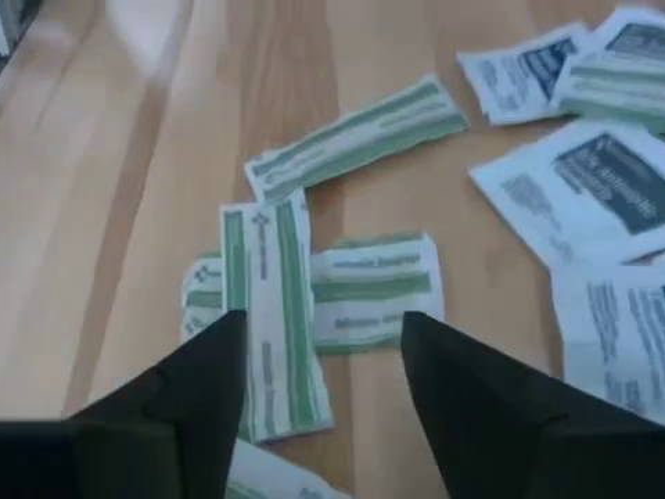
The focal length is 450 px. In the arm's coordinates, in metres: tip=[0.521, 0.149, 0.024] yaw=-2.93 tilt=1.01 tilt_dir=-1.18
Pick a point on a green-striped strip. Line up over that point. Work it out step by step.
Green-striped strip: pixel (426, 132)
Spot straight below the gripper: (347, 372)
Gap right in the picture ≈ 0.039 m
Gap up in the picture ≈ 0.090 m
Picture right, in the arm's axes = (cos(yaw), sin(yaw)) = (cos(-2.93), sin(-2.93)) = (-0.978, -0.210)
Picture up, in the arm's axes = (-sin(yaw), cos(yaw)) = (0.210, -0.978)
Move = gap right · picture right + gap up · picture up = 0.039 · (-0.978, -0.210) + 0.090 · (0.210, -0.978) = (-0.019, -0.096) m
Target = tip + move = (0.521, 0.149) + (-0.019, -0.096) = (0.502, 0.053) m
Distance to move = √((-0.019)² + (-0.096)²) = 0.098 m
Lined up before moving (within 0.02 m)? 0.098 ≥ 0.02, so no
